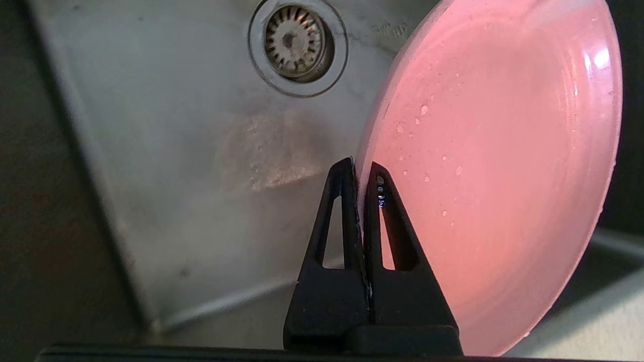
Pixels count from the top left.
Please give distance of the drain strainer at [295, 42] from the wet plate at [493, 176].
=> 11.5 in
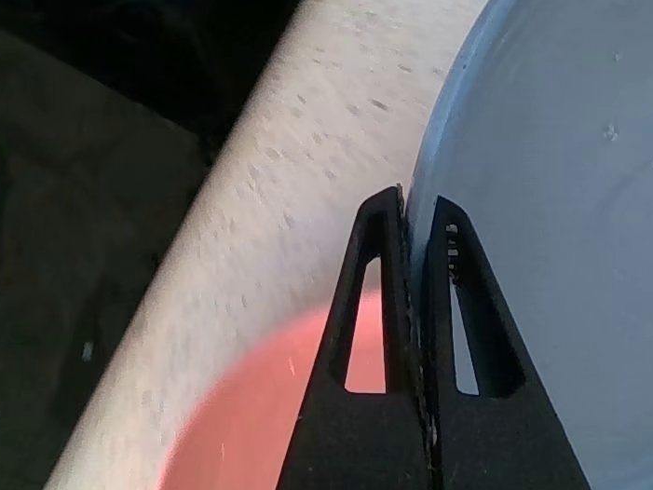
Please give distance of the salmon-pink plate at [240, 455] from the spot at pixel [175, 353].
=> 2.0 in
